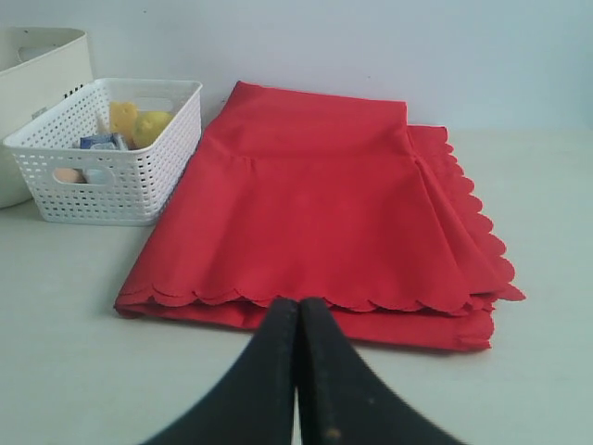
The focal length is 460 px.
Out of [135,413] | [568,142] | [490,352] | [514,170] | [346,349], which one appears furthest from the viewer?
[568,142]

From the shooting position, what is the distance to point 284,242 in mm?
427

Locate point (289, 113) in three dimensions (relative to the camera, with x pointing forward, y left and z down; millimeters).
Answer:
(622, 7, -124)

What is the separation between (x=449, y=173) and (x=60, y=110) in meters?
0.46

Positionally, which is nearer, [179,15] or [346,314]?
[346,314]

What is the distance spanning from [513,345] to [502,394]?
4.8 cm

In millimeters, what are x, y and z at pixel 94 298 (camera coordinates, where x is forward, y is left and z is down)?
(380, 165, 77)

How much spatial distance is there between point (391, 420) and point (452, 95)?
0.65 meters

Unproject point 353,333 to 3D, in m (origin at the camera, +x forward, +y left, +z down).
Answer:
(0.340, -0.044, 0.095)

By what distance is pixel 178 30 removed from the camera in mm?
612

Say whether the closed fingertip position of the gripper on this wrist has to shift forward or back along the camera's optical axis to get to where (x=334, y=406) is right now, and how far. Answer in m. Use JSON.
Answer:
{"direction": "back", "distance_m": 0.050}

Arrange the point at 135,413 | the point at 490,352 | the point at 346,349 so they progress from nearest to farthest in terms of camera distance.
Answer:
the point at 346,349 < the point at 135,413 < the point at 490,352

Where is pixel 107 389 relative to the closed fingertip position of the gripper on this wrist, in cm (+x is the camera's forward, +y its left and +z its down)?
(18.7, 12.6, 9.0)

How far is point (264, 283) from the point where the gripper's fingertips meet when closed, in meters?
0.26

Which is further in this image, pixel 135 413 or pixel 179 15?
pixel 179 15

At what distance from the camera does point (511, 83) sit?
0.64 metres

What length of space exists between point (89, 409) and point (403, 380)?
207mm

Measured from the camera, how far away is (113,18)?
0.61 m

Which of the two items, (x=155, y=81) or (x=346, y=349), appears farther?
(x=155, y=81)

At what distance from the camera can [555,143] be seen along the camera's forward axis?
642 mm

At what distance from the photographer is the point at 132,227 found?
469 mm

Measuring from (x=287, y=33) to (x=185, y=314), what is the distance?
0.41m

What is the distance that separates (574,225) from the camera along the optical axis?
0.48 meters

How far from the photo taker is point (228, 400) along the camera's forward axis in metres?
0.07

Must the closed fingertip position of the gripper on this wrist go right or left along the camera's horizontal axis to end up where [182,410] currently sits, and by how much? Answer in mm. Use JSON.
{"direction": "left", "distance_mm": 74}

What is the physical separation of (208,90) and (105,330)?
1.317ft

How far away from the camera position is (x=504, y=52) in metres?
0.62
